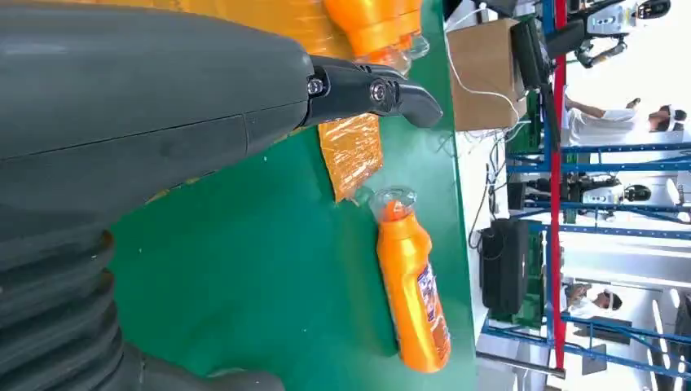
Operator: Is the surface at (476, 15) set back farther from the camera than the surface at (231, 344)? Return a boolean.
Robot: True
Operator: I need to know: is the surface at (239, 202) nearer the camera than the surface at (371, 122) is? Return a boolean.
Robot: True
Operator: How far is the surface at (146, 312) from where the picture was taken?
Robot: 24.3cm
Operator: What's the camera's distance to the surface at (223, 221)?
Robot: 29.4cm
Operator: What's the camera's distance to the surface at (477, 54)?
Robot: 70.7cm
